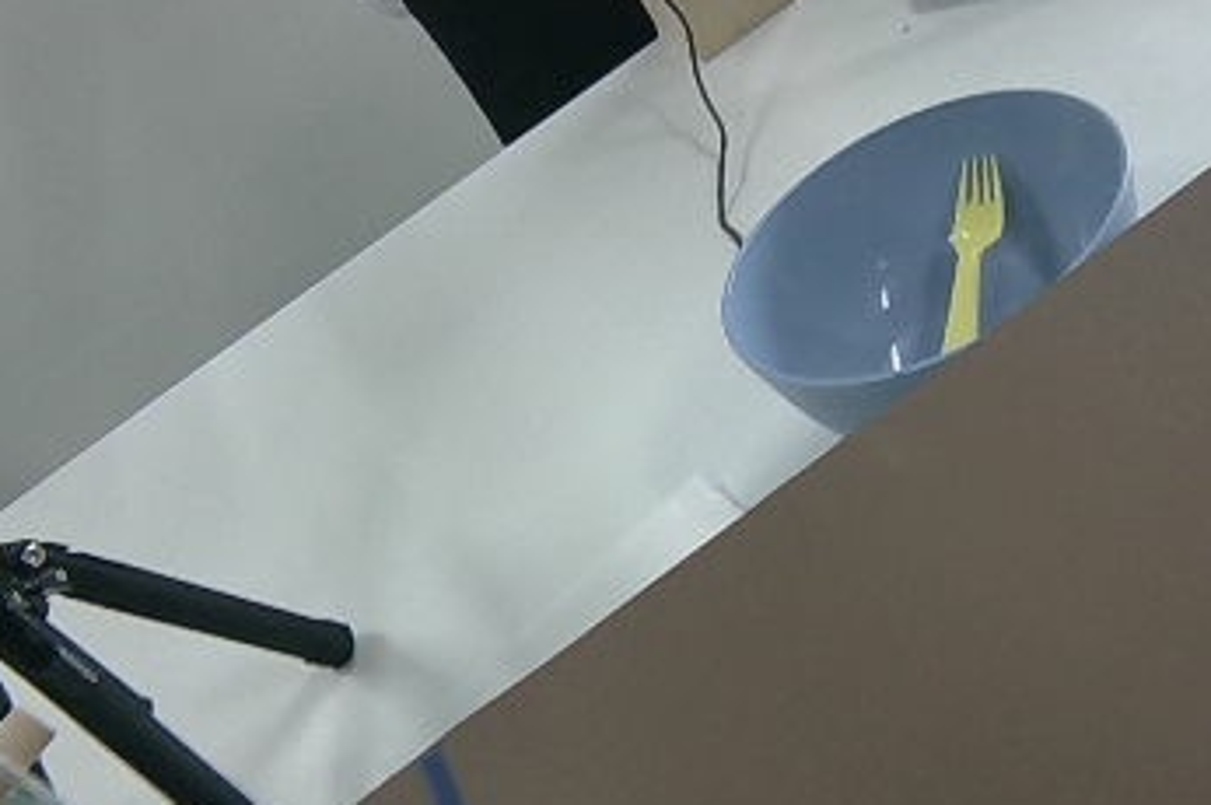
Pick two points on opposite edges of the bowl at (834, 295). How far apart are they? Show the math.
Real span: about 19.2 cm
Opposite edges: (750, 365), (1095, 108)
Span in the image = sqrt((1095 - 750)^2 + (365 - 108)^2) = 430 px
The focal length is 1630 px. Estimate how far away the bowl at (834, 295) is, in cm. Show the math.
Distance from the camera = focal length * real span / span in the image = 1630 * 19.2 / 430 = 72.8 cm
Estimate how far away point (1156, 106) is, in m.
0.867
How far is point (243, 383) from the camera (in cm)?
116.2
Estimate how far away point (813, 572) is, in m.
0.588
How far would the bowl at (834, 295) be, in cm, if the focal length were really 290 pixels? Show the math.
Distance from the camera = focal length * real span / span in the image = 290 * 19.2 / 430 = 12.9 cm
